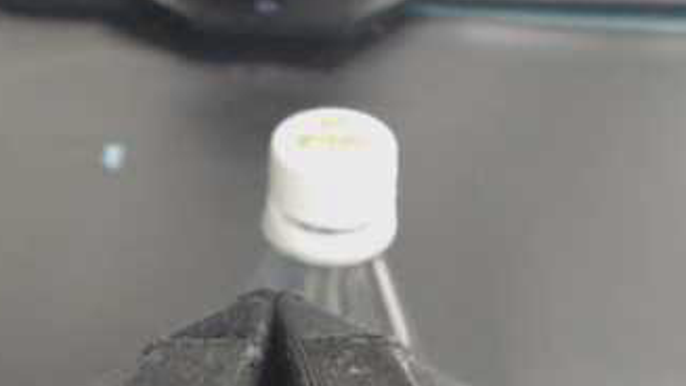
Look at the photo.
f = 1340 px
is the white bottle cap thinner than 0.6 inches across
Reply YES or NO.
Answer:
NO
What distance is the white bottle cap from the camera at? (Unit: inches) Tell me briefly.
Answer:
Roughly 12.1 inches from the viewpoint.
